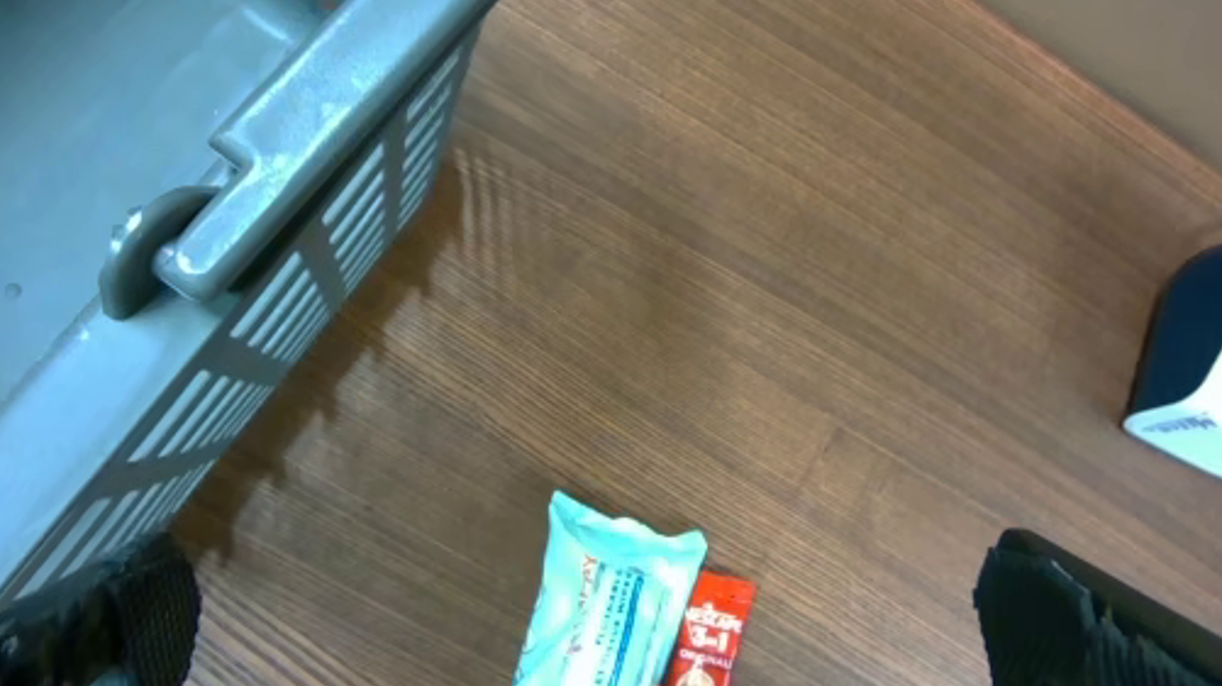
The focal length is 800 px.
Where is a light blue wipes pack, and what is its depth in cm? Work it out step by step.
Position in the image: (620, 572)
Opposite edges: (535, 614), (669, 654)
Size in pixels = sqrt((669 - 535)^2 + (654 - 614)^2) = 140 px
Physical size: about 6.5 cm
Depth = focal length * physical size / size in pixels = 800 * 6.5 / 140 = 37.1 cm
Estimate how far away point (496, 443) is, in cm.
38.6
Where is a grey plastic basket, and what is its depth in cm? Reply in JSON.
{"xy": [79, 37], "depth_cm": 36.5}
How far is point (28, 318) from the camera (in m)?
0.340
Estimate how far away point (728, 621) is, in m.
0.381
